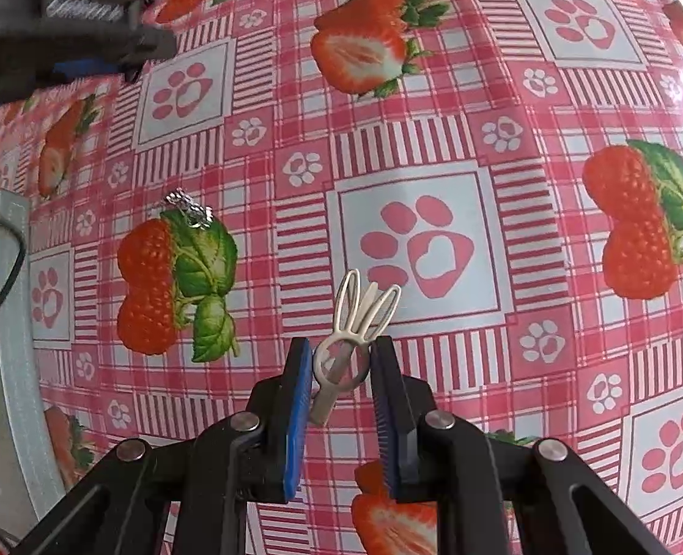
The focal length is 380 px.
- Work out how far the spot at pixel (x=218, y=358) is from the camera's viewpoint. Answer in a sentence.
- Its depth is about 17.6 centimetres.
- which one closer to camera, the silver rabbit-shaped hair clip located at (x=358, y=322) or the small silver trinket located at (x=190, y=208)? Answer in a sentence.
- That's the silver rabbit-shaped hair clip.
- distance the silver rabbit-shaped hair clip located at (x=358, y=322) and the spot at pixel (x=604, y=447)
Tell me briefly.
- Roughly 13.2 centimetres in a straight line.
